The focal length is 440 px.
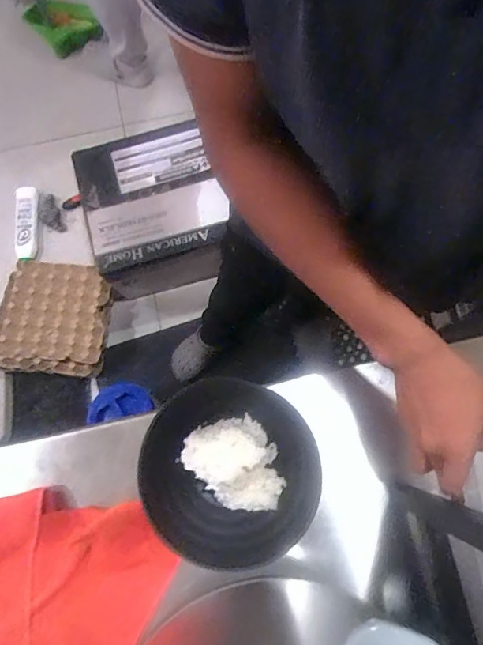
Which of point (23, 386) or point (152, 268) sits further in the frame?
point (23, 386)

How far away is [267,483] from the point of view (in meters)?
0.467

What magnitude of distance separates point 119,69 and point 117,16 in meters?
0.305

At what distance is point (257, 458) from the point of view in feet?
1.431

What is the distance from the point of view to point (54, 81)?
1.593m

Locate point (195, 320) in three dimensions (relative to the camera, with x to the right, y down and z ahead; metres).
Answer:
(-0.136, -0.006, 1.297)

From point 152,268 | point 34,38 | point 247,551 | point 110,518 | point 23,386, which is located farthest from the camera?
point 34,38

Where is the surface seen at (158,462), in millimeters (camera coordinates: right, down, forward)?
(-89, 149, 471)

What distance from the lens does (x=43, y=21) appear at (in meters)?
1.448

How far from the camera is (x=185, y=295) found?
133.5 centimetres

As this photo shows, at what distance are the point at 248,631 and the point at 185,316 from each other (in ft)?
3.072

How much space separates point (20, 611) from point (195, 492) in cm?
20.7

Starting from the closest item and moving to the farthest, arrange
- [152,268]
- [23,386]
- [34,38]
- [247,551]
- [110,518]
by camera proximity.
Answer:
[247,551] < [110,518] < [152,268] < [23,386] < [34,38]

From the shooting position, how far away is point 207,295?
1318 mm

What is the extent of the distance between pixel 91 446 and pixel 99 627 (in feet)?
0.613

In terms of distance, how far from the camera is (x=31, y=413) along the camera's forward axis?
1302 millimetres

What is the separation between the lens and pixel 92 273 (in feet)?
4.185

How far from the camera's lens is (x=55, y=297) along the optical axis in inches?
48.68

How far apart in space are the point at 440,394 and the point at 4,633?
475 millimetres

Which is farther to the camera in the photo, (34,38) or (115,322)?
(34,38)

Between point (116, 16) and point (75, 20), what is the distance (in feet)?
1.288

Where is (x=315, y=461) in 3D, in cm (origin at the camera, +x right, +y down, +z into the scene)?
(7.8, 14.6, 46.3)

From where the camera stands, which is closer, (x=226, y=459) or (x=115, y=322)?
(x=226, y=459)
